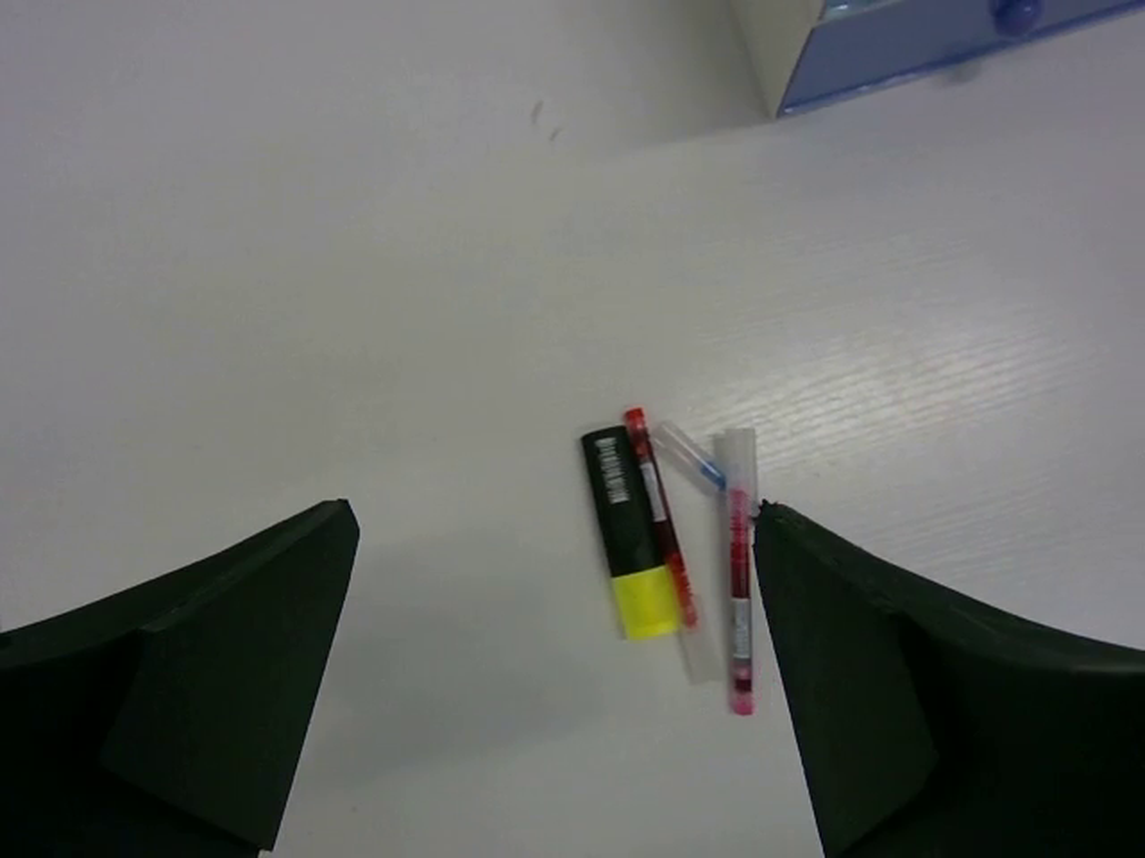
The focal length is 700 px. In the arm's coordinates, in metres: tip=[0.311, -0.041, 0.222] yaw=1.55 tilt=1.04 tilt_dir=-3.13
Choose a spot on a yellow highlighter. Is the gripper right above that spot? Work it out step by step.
Yellow highlighter: at (627, 529)
Going straight down, the gripper lands at: (590, 533)
Error right in the picture ≈ 0.019 m
Error up in the picture ≈ 0.001 m
Picture right, in the arm's axes = (cos(yaw), sin(yaw)) = (cos(1.55), sin(1.55)) = (0.021, 1.000)
Picture up, in the arm's axes = (-sin(yaw), cos(yaw)) = (-1.000, 0.021)
Move = error right * picture right + error up * picture up = 0.019 * (0.021, 1.000) + 0.001 * (-1.000, 0.021) = (-0.001, 0.019) m
Goal = tip + move = (0.311, -0.041) + (-0.001, 0.019) = (0.310, -0.022) m
Distance to move = sqrt((-0.001)^2 + 0.019^2) = 0.019 m
Lined up (within 0.02 m)? 0.019 < 0.02, so yes
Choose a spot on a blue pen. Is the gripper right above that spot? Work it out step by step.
Blue pen: at (684, 456)
Going straight down, the gripper lands at: (590, 533)
Error right in the picture ≈ 0.049 m
Error up in the picture ≈ 0.038 m
Picture right, in the arm's axes = (cos(yaw), sin(yaw)) = (cos(1.55), sin(1.55)) = (0.021, 1.000)
Picture up, in the arm's axes = (-sin(yaw), cos(yaw)) = (-1.000, 0.021)
Move = error right * picture right + error up * picture up = 0.049 * (0.021, 1.000) + 0.038 * (-1.000, 0.021) = (-0.037, 0.050) m
Goal = tip + move = (0.311, -0.041) + (-0.037, 0.050) = (0.274, 0.009) m
Distance to move = sqrt((-0.037)^2 + 0.050^2) = 0.062 m
Lined up (within 0.02 m)? 0.062 >= 0.02, so no
